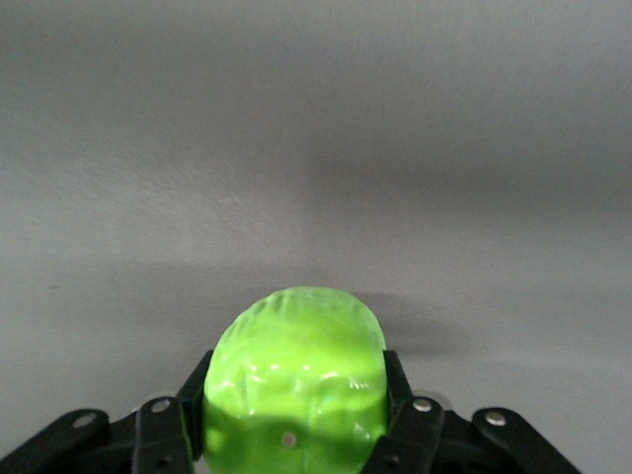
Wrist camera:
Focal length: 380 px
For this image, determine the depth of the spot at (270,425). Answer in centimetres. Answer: approximately 11.2 cm
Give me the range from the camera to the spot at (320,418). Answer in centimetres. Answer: approximately 11.2 cm
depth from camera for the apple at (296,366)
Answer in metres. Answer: approximately 0.114 m
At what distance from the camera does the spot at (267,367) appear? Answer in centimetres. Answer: approximately 11.4 cm
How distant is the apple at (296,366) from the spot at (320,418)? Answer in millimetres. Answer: approximately 16 mm
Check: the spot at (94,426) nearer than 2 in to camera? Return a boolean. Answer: false
